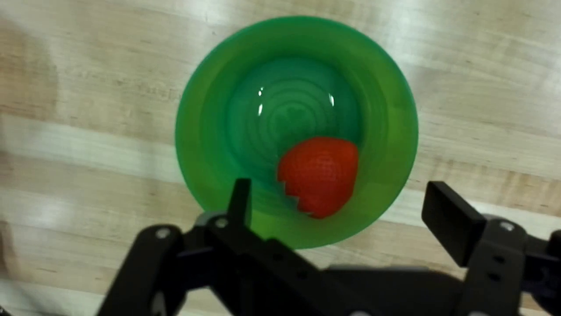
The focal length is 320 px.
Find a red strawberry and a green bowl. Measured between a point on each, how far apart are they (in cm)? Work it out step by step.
Red strawberry: at (322, 173), depth ≈ 16.9 cm
Green bowl: at (294, 103), depth ≈ 19.4 cm
Difference across the image ≈ 4.3 cm
Depth difference = 19.4 - 16.9 = 2.5 cm
Distance = √(difference across the image² + depth difference²) = √(4.3² + 2.5²) = 5.0 cm
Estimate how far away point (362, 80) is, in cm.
17.3
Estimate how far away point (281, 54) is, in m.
0.178
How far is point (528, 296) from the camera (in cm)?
24.7
